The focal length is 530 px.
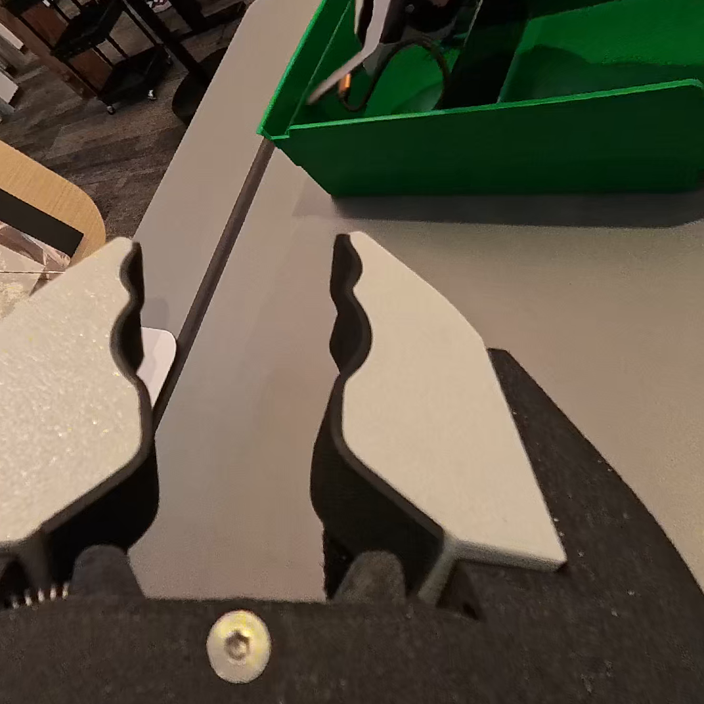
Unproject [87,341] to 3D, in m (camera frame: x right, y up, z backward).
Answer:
(-0.046, 0.002, -0.084)

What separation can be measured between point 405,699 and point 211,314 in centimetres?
46.3

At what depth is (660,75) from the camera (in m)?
0.39

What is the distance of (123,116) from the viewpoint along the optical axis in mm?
2365

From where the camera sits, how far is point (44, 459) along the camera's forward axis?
0.07 meters

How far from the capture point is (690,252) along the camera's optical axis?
1.129ft

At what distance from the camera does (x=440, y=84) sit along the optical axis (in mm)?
471

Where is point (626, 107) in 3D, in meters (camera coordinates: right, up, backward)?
(0.134, 0.129, -0.290)

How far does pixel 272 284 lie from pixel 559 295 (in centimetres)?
22.9

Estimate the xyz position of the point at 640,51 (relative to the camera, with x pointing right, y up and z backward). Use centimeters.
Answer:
(19.9, 22.1, -40.4)

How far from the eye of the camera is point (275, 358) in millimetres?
437

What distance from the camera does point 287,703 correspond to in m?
0.05

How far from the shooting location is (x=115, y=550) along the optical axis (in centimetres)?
6.0

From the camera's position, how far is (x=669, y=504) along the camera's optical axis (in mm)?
305
